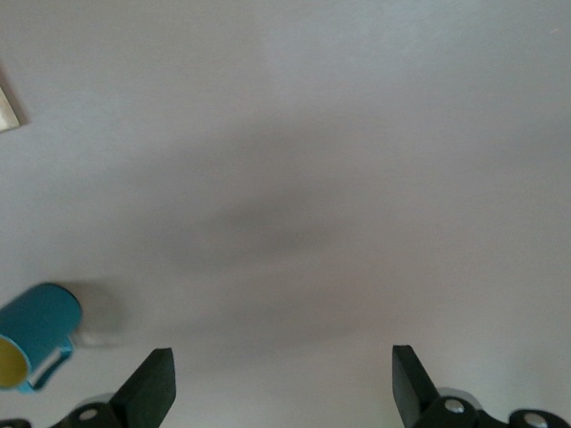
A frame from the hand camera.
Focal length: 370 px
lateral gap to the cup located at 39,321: 0.30 metres to the left
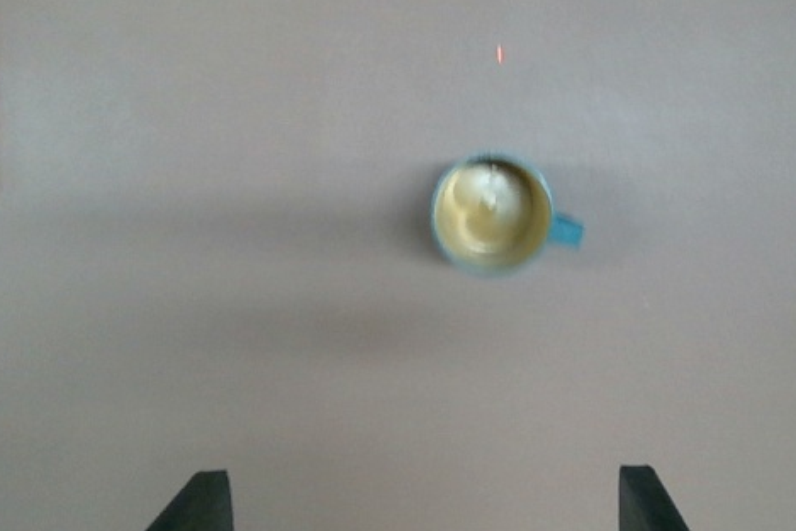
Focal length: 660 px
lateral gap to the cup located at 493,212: 0.03 metres to the right
